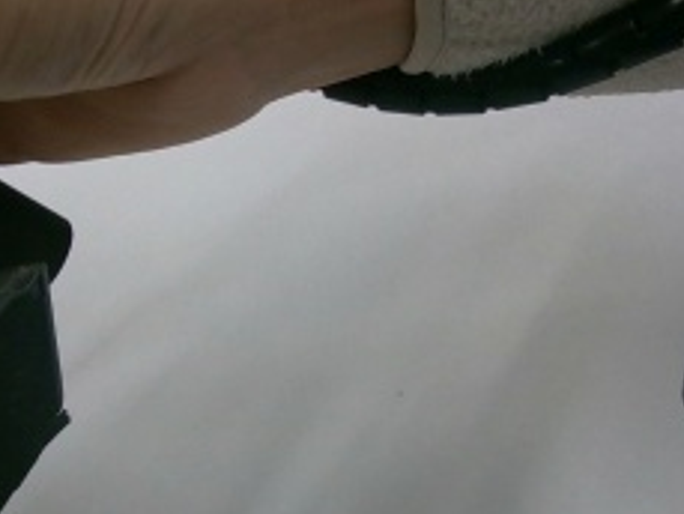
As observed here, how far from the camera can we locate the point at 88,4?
8.9 cm

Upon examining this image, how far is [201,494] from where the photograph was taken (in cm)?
21.5

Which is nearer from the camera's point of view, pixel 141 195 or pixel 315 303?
pixel 315 303

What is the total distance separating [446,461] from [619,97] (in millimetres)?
261

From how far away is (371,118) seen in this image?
381 millimetres

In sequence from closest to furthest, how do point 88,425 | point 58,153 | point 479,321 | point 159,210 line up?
point 58,153
point 88,425
point 479,321
point 159,210

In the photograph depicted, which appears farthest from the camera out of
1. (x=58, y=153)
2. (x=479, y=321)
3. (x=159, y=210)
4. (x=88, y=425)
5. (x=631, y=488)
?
(x=159, y=210)

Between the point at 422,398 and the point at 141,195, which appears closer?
the point at 422,398

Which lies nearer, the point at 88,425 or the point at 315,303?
the point at 88,425

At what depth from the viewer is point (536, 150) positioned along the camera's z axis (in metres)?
0.346

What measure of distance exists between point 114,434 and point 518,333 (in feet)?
0.513

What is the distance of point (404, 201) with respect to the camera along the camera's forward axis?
0.321 m

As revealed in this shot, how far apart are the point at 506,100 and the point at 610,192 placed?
0.206 meters

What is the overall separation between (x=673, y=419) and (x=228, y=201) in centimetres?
21.7

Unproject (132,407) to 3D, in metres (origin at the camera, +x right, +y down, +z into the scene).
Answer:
(-0.078, 0.056, 0.240)

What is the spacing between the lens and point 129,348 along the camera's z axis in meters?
0.261

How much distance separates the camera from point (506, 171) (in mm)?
334

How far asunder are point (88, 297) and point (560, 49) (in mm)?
229

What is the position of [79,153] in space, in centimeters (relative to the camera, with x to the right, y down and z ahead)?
(-5.5, -2.1, 13.2)

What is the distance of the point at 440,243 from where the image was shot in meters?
0.298

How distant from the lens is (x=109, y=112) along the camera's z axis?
119mm

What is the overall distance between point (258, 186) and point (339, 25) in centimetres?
22.3

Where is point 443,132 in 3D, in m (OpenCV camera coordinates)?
(0.057, -0.070, 0.364)
